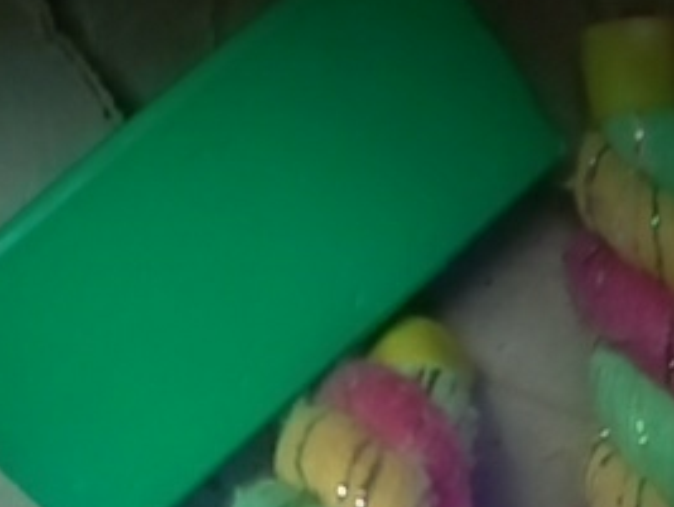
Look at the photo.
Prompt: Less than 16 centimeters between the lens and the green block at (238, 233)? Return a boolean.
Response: true

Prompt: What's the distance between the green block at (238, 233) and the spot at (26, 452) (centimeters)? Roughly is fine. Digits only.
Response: 3

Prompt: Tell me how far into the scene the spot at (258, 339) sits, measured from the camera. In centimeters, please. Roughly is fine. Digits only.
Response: 8

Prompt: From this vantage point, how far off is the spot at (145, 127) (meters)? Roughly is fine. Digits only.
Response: 0.08

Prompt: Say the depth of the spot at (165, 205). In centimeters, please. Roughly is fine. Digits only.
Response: 8

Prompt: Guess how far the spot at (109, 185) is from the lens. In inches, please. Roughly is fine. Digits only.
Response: 3

